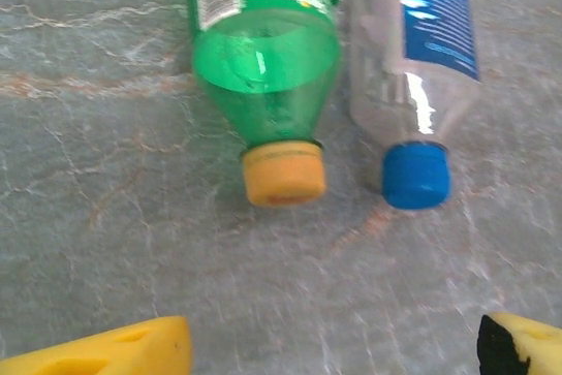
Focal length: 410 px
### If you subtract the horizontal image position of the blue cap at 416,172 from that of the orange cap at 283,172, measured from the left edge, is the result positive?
no

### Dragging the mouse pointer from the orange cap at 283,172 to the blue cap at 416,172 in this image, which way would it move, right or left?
right

